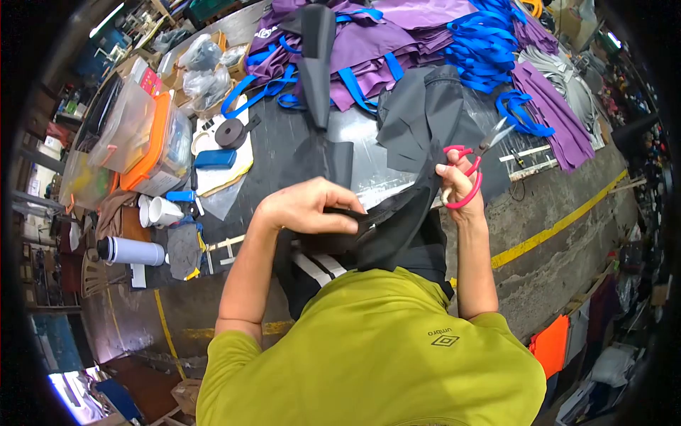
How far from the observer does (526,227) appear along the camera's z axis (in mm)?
1210

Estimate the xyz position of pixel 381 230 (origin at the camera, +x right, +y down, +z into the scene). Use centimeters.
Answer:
(7.0, 2.4, 42.1)

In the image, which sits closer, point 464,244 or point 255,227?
point 255,227

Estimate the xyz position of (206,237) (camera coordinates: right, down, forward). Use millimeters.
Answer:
(-419, 56, 560)

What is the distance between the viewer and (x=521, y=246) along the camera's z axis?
1175 mm

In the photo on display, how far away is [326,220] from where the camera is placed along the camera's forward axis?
12.09 inches

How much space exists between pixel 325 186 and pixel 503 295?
150.4 cm

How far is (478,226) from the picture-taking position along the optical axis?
0.334 m

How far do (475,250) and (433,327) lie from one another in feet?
0.593

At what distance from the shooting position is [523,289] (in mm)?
1121

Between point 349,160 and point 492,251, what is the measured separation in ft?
4.178

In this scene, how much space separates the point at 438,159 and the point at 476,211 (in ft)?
0.360

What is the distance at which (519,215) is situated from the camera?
122.6 cm

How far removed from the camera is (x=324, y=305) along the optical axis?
0.341 meters

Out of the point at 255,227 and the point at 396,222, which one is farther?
the point at 396,222

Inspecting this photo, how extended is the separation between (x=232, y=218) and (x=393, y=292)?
1.550 feet

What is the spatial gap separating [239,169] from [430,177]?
508 millimetres

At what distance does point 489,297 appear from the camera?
34.9 centimetres

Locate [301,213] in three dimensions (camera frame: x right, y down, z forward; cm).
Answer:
(-6.0, -0.7, 29.7)

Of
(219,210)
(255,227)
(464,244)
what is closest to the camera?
(255,227)

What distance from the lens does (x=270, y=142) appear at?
1.940 feet

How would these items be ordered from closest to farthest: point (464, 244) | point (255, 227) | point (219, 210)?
point (255, 227) < point (464, 244) < point (219, 210)
